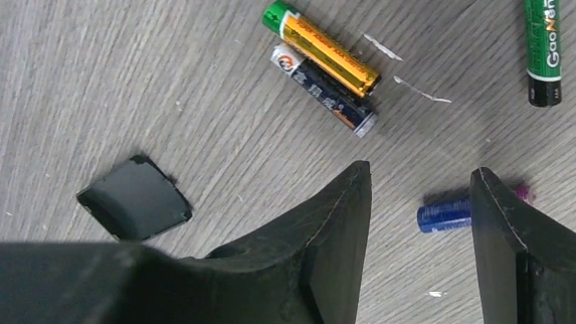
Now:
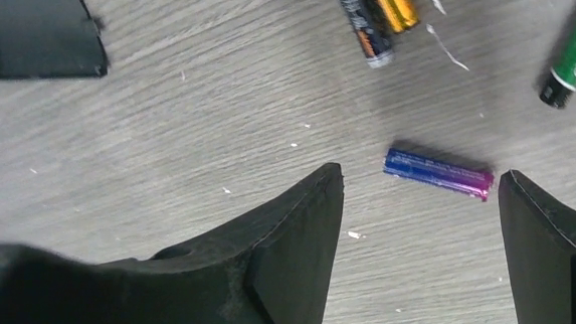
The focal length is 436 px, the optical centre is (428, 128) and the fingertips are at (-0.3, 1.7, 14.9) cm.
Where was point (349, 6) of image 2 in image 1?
[314, 92]
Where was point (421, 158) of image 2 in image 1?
[449, 204]
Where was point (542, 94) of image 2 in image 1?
[529, 97]
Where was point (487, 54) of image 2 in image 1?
[460, 80]
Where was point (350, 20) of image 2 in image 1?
[322, 104]
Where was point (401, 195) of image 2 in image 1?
[457, 243]
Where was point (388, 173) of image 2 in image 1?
[428, 228]
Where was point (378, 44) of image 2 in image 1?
[358, 114]
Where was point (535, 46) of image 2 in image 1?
[500, 52]
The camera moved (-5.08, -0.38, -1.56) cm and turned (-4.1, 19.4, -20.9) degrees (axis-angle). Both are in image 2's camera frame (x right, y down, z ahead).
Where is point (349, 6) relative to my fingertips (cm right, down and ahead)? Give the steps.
In image 1: (314, 92)
Lens distortion: small
Without the rotation = (314, 92) rotated by (4.1, -19.4, 20.9) degrees = (166, -23)
Shift in x = 166 - 349 = -183 px
Pixels from centre = 166 - 428 = -262 px
Depth = (focal length * move right - pixels from centre * move ahead) / shift = (436 * (-5.08) - (-262) * (-1.56)) / (-183) = (-2214.88 - 408.72) / (-183) = -2623.6 / (-183) = 14.3 cm
Right of the camera = (x - centre x) * depth / focal length = (349 - 428) * 14.3 / 436 = -2.6 cm
Down from the camera = (y - centre y) * depth / focal length = (6 - 128) * 14.3 / 436 = -4.0 cm
Offset = (right, down, depth) - fingertips = (-2.6, -4.0, 14.3) - (-0.3, 1.7, 14.9) = (-2.3, -5.7, -0.6) cm
Would closing now pinch that exact spot? no
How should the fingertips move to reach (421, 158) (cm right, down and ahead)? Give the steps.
In image 1: (449, 204)
Lens distortion: small
Without the rotation = (449, 204) rotated by (4.1, -19.4, 20.9) degrees = (277, 151)
Shift in x = 277 - 421 = -144 px
Pixels from centre = 277 - 428 = -151 px
Depth = (focal length * move right - pixels from centre * move ahead) / shift = (436 * (-5.08) - (-151) * (-1.56)) / (-144) = (-2214.88 - 235.56) / (-144) = -2450.44 / (-144) = 17.0 cm
Right of the camera = (x - centre x) * depth / focal length = (421 - 428) * 17.0 / 436 = -0.3 cm
Down from the camera = (y - centre y) * depth / focal length = (158 - 128) * 17.0 / 436 = 1.2 cm
Offset = (right, down, depth) - fingertips = (-0.3, 1.2, 17.0) - (-0.3, 1.7, 14.9) = (0.0, -0.5, 2.1) cm
Would closing now pinch that exact spot? no
